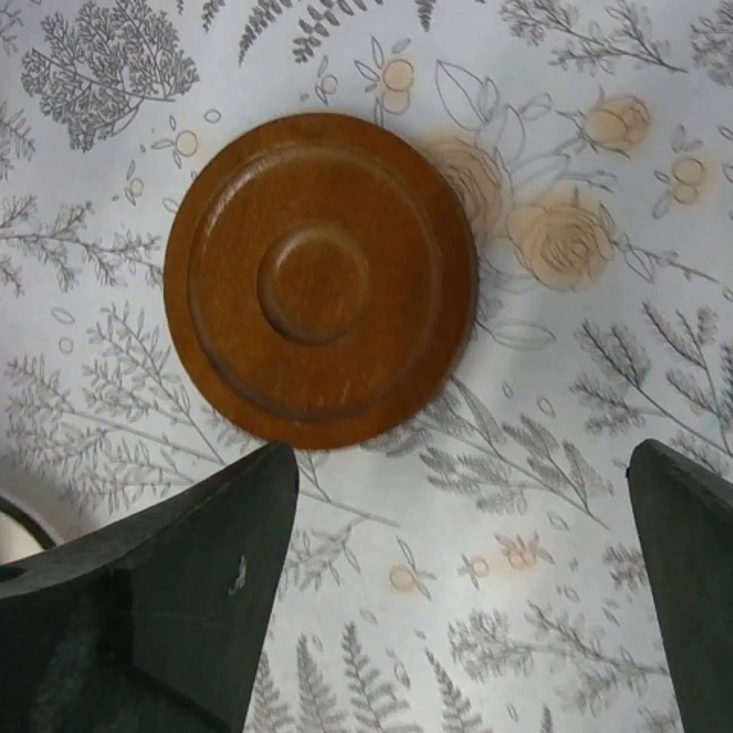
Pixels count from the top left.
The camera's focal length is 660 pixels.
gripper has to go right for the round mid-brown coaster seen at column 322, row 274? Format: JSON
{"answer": false}
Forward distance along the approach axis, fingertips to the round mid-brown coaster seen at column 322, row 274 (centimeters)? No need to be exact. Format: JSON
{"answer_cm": 8}
